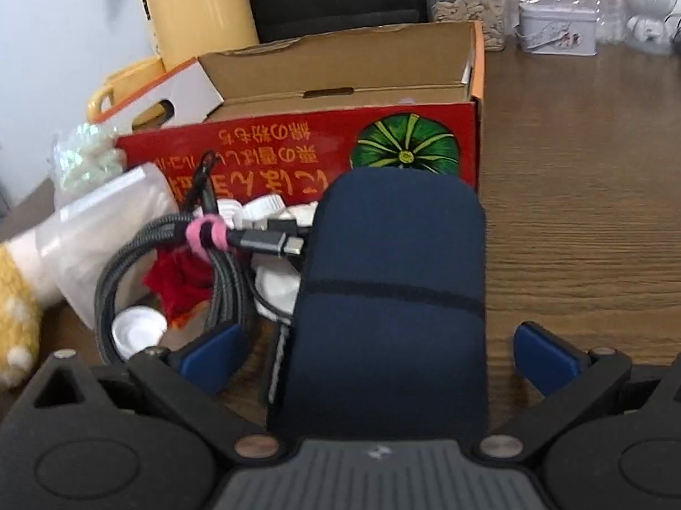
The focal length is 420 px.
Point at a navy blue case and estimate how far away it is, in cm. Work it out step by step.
Pixel: (391, 270)
Opposite edges: (295, 303), (485, 304)
Apparent span = √((485 - 295)² + (304 - 303)²) = 190 px
Real span ≈ 6.7 cm
Distance from the camera = focal length · real span / apparent span = 420 · 6.7 / 190 = 14.8 cm
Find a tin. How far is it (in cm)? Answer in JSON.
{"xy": [556, 29], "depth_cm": 46.7}
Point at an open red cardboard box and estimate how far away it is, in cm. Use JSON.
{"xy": [279, 152], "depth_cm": 22.7}
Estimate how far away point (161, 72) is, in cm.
49.4
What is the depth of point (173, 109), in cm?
39.4
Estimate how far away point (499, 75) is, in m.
0.431
